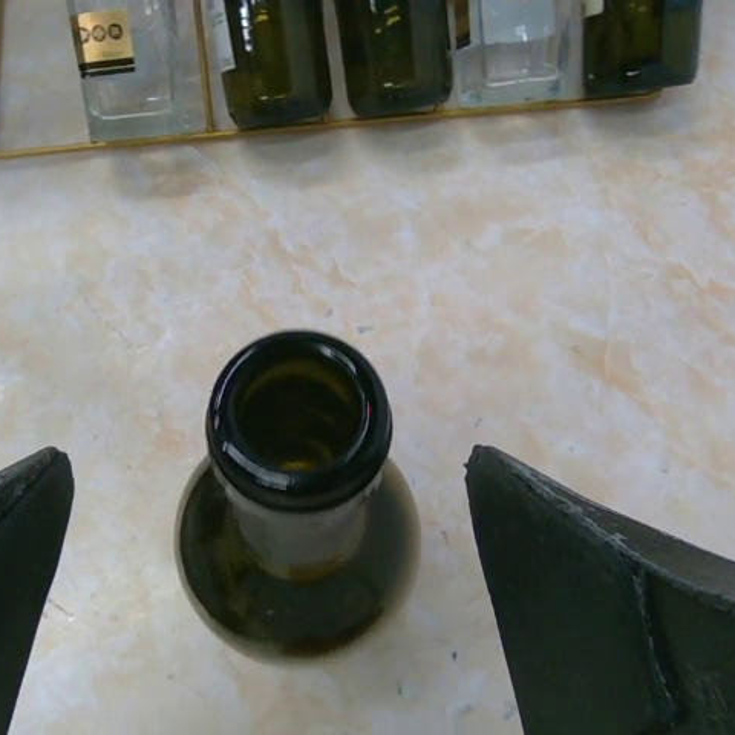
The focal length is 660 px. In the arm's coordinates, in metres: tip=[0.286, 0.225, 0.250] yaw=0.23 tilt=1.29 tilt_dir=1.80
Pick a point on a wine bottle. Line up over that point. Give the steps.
Wine bottle: pixel (299, 498)
Where the gripper would land: (269, 463)
Offset right in the picture ≈ 0.004 m
Offset up in the picture ≈ -0.021 m
Picture right, in the arm's axes = (cos(yaw), sin(yaw)) = (cos(0.23), sin(0.23)) = (0.974, 0.228)
Picture up, in the arm's axes = (-sin(yaw), cos(yaw)) = (-0.228, 0.974)
Move = offset right · picture right + offset up · picture up = 0.004 · (0.974, 0.228) + (-0.021) · (-0.228, 0.974) = (0.009, -0.020) m
Target = tip + move = (0.286, 0.225) + (0.009, -0.020) = (0.295, 0.205) m
Distance to move = √(0.009² + (-0.020)²) = 0.022 m
Lined up already (within 0.02 m)? 0.022 ≥ 0.02, so no
